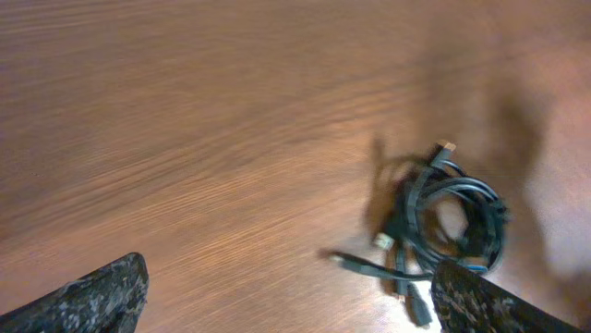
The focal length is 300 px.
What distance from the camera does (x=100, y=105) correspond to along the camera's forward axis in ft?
0.857

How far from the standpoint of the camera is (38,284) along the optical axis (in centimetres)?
22.9

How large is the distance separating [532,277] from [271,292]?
0.291 meters

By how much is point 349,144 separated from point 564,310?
1.001 ft

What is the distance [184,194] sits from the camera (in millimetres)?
264

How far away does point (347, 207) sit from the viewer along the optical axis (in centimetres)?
29.5

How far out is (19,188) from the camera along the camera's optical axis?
237 mm

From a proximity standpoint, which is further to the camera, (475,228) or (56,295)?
(475,228)

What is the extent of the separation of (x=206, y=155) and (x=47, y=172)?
0.127 meters

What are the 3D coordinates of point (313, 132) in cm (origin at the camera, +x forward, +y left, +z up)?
(30.1, -1.7, 3.4)

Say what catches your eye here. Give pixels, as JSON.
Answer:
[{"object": "cables", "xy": [454, 217]}]

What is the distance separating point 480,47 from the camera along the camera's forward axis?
37.0 centimetres

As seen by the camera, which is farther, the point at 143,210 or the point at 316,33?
the point at 316,33

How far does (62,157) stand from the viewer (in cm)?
24.8

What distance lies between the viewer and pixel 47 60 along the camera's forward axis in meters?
0.258

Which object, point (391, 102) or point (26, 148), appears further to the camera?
point (391, 102)

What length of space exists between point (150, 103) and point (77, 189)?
3.71 inches

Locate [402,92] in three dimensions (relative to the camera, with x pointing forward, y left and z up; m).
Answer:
(0.333, -0.118, 0.083)
